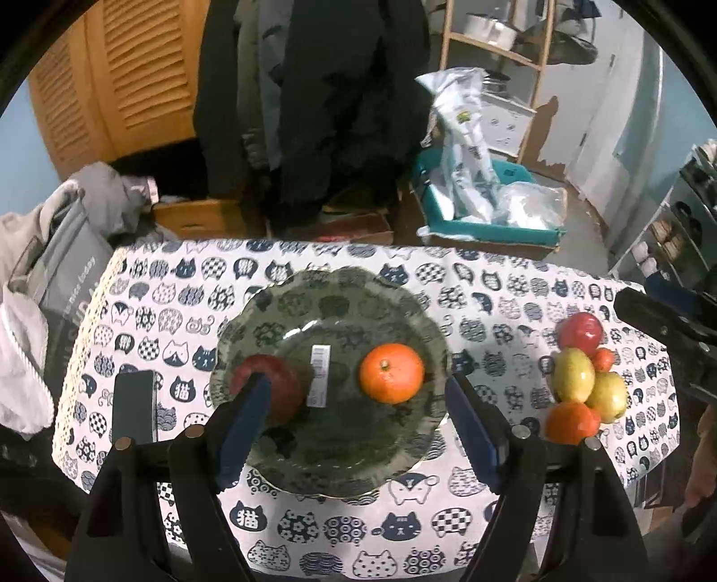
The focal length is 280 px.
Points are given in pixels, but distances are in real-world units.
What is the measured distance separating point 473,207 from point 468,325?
1.065 ft

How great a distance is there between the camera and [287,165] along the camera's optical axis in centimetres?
45.5

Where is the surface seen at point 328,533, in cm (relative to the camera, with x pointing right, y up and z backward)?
(-2.7, -22.4, -19.5)

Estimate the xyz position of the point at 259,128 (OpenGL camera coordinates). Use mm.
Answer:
(-182, 327, -420)

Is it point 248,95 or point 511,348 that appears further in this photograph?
point 248,95

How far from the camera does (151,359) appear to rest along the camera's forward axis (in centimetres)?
29.1

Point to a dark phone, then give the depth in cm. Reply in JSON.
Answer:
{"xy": [133, 406], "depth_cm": 24.4}

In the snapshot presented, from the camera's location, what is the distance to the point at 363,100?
454 mm

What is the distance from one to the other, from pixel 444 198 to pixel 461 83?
0.265m

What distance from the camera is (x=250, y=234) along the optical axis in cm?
78.2

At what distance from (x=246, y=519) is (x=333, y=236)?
2.289ft

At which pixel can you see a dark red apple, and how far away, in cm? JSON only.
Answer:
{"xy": [280, 381], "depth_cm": 24.4}

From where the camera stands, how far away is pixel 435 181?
0.569 m

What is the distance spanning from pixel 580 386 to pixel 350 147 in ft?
1.984

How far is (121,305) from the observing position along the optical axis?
0.312 meters

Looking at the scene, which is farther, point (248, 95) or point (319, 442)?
point (248, 95)

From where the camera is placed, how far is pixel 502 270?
1.244ft

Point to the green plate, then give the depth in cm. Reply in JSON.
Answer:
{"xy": [341, 466], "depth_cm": 25.1}

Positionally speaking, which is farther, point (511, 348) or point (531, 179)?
point (531, 179)

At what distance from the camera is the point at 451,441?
0.248m
